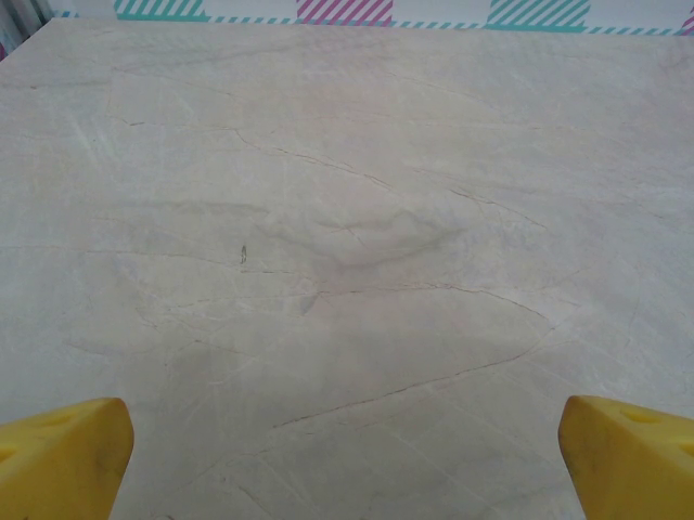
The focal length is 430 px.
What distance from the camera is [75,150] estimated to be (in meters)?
0.249

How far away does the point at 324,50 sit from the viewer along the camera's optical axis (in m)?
0.333

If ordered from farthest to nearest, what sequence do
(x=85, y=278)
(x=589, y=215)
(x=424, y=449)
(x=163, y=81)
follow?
(x=163, y=81) → (x=589, y=215) → (x=85, y=278) → (x=424, y=449)

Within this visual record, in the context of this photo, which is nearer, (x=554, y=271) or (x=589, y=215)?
(x=554, y=271)

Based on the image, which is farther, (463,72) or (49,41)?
(49,41)

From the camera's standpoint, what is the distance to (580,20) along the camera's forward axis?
0.385 metres

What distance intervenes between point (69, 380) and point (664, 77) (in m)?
0.414

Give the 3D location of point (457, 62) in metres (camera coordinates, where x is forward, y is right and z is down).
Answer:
(0.323, 0.089, -0.152)

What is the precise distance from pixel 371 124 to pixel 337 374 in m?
0.169

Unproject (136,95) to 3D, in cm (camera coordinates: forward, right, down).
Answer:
(28.9, -14.0, -11.3)

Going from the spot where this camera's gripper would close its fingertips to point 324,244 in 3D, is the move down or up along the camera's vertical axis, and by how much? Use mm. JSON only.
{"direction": "up", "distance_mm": 43}

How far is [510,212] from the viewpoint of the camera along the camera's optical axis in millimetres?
218

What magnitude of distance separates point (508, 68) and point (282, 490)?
12.52 inches

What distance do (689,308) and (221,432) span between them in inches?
7.78

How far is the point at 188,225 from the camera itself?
210mm

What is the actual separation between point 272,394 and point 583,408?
0.341 ft

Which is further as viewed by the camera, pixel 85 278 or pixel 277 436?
pixel 85 278

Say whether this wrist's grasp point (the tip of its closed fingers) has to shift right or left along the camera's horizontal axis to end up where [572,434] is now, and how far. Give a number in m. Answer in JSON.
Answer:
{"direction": "right", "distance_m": 0.048}

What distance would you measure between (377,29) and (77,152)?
254 millimetres

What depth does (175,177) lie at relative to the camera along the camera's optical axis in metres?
0.234

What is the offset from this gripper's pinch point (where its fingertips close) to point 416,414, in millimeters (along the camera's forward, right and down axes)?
(59, 26, 19)

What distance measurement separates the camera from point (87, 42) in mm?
341

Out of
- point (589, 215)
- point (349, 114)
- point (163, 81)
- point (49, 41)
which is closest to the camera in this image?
point (589, 215)

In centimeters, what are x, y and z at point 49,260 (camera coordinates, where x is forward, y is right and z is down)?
(19.5, -13.5, 0.0)

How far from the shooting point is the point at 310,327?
0.174 metres

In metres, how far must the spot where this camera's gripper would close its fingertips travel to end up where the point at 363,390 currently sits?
0.066

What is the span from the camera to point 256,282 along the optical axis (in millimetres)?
188
